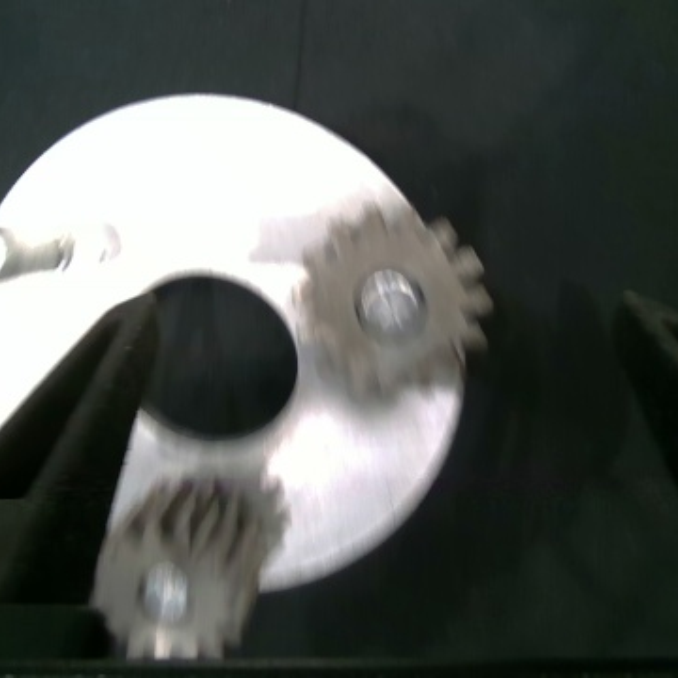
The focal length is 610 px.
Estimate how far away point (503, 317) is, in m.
0.163
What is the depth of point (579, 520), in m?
0.174
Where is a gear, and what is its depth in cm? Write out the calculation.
Position in the image: (394, 298)
Edges: (314, 334), (476, 258)
Size in pixels = sqrt((476 - 314)^2 + (334 - 258)^2) = 179 px
Physical size: about 4.0 cm
Distance from the camera = focal length * physical size / size in pixels = 610 * 4.0 / 179 = 13.6 cm
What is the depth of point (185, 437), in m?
0.175
